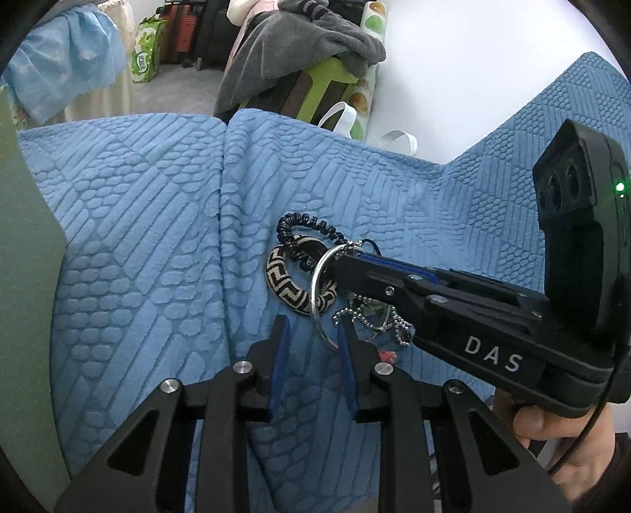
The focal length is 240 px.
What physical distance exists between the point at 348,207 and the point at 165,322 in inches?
6.68

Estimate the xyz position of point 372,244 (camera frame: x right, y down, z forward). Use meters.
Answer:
(0.049, -0.013, 0.198)

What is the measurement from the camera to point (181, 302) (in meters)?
0.114

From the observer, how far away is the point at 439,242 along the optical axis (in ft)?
0.877

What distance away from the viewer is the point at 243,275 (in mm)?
129

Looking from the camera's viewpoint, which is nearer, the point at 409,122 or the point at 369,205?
the point at 369,205

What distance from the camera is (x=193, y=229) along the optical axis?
13.5 centimetres

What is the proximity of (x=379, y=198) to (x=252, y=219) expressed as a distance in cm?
15.1

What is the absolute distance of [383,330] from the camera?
161mm

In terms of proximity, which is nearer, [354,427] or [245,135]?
[354,427]

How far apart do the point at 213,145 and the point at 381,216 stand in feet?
0.554

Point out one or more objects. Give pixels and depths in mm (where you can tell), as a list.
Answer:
- black-and-cream woven bangle [282, 286]
- ball chain [398, 328]
- silver bangle [314, 284]
- blue textured cover [158, 245]: 121 mm
- dark coil band [312, 223]

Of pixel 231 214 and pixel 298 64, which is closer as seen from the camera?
pixel 231 214

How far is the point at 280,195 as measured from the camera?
6.93 inches

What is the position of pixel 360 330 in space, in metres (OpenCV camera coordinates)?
(0.031, 0.047, 0.155)

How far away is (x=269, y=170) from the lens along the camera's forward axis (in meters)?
0.179

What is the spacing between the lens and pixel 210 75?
0.978 metres

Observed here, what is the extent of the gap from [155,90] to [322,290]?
1289mm
